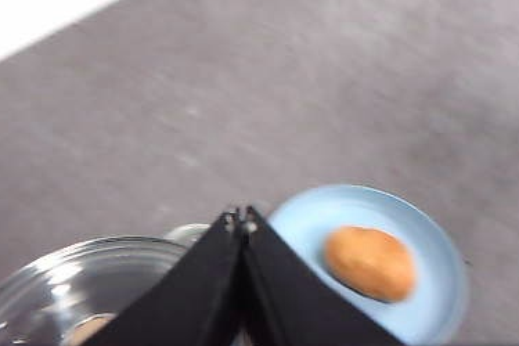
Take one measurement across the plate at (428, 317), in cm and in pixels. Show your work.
True size ≈ 20.1 cm
Edge pixels: (300, 192), (463, 314)
Apparent size = √((463 - 300)² + (314 - 192)²) = 204 px
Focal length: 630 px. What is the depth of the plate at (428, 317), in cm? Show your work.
Distance = focal length × true size / apparent size = 630 × 20.1 / 204 = 62.1 cm
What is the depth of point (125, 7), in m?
0.974
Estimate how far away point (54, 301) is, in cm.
48.4
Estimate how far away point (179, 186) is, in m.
0.716
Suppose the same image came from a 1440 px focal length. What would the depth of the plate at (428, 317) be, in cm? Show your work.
Distance = focal length × true size / apparent size = 1440 × 20.1 / 204 = 141.9 cm
